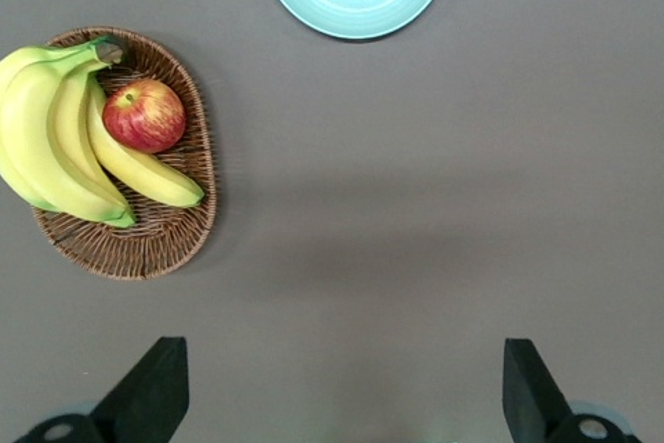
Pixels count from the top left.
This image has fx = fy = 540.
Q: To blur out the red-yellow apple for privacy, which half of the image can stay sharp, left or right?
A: Right.
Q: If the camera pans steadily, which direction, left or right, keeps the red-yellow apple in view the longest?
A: Left.
